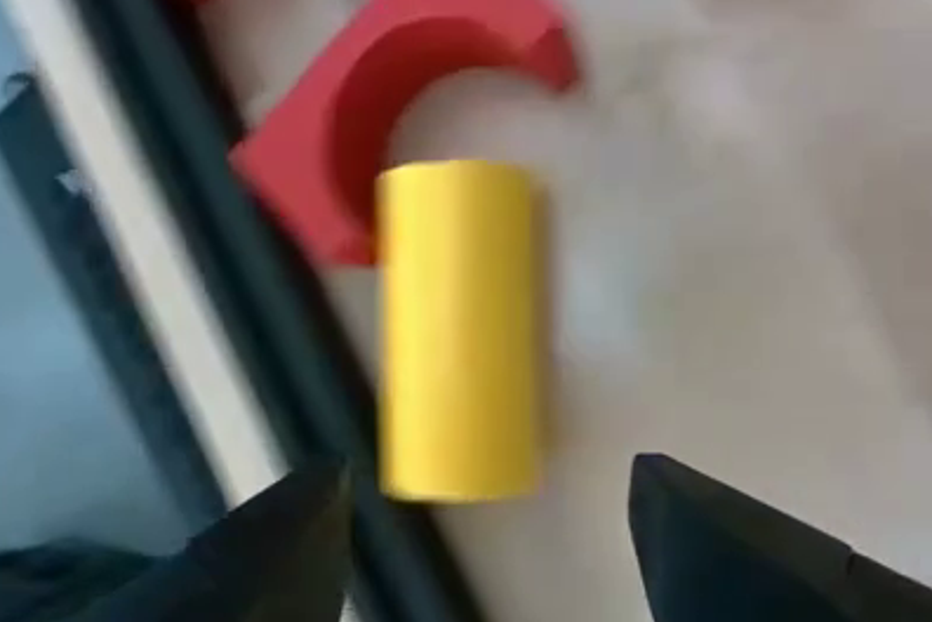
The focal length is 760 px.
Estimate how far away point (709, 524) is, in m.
0.078
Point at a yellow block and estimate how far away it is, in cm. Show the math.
Pixel: (460, 328)
Endpoints: (462, 161), (462, 503)
Size in the image = 503 − 161 = 342 px
True size ≈ 6.0 cm
Distance = focal length × true size ÷ size in the image = 760 × 6.0 ÷ 342 = 13.3 cm
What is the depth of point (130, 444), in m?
1.225
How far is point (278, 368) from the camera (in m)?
0.159
